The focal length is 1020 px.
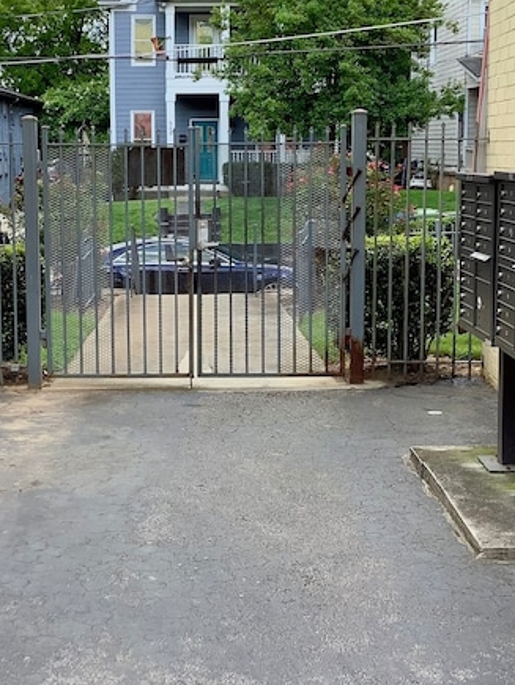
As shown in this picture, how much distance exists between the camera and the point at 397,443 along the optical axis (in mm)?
6907

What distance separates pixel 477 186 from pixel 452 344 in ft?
11.0

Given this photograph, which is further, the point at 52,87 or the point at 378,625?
the point at 52,87

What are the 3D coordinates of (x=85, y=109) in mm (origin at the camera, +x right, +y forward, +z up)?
(-6143, 35860, 8350)

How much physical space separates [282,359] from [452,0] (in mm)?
20253

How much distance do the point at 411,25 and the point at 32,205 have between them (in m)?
13.9

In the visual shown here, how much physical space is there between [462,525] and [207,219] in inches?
217

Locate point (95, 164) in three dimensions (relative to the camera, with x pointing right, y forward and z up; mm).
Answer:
(-1385, 8576, 1521)

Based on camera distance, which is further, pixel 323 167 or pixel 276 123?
pixel 276 123

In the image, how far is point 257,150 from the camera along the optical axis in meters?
8.69

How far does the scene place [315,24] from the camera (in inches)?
760

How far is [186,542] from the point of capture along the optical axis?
16.6 feet

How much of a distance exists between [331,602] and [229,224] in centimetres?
513

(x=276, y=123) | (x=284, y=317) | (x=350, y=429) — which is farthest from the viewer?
(x=276, y=123)

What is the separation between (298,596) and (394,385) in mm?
4423

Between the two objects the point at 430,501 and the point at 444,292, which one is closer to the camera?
the point at 430,501

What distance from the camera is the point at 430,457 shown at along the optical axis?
612cm

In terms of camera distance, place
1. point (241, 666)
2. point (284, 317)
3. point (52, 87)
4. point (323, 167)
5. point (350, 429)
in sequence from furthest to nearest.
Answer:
point (52, 87), point (284, 317), point (323, 167), point (350, 429), point (241, 666)

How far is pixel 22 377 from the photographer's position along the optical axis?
889cm

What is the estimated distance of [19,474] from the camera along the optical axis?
6163mm

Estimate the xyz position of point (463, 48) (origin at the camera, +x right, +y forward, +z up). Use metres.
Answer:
(5.38, 26.73, 7.72)

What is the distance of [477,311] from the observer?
5.79 metres

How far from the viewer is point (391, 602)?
438 cm
